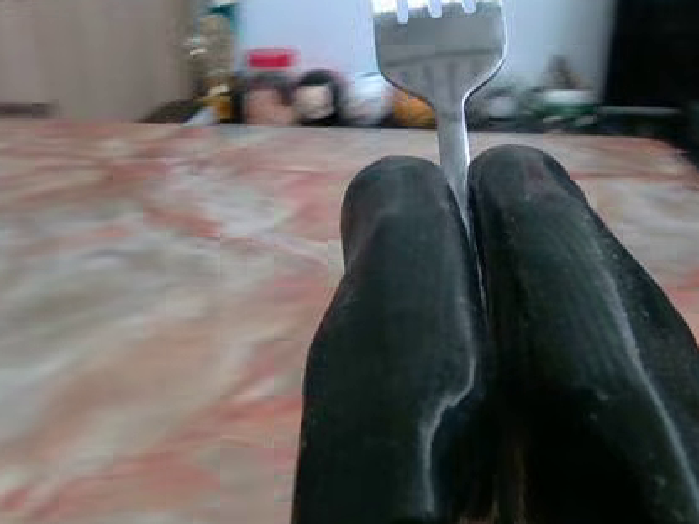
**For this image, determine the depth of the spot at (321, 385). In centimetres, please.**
Close to 6.6 centimetres.

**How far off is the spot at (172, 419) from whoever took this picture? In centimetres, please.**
About 34.3 centimetres from the camera.

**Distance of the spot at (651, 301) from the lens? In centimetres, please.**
Somewhere near 6.7 centimetres.

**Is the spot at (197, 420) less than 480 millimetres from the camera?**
Yes

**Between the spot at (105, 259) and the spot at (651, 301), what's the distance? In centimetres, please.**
Looks like 49.2 centimetres.

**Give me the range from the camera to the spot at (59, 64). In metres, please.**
Approximately 0.890 metres.

